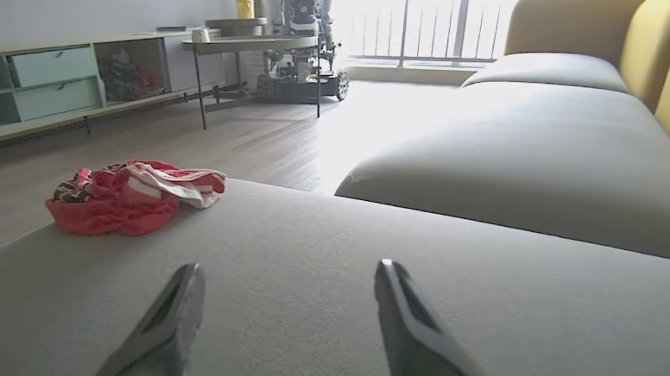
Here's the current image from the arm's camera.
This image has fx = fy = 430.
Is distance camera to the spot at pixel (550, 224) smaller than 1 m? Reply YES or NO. YES.
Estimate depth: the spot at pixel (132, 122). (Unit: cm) Around 248.4 cm.
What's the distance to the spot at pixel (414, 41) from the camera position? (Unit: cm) Around 370.7 cm.
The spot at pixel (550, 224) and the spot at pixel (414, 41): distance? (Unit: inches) Around 132.6 in.
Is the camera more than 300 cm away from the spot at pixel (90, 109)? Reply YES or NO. NO.
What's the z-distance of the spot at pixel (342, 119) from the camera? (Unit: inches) Around 98.5 in.
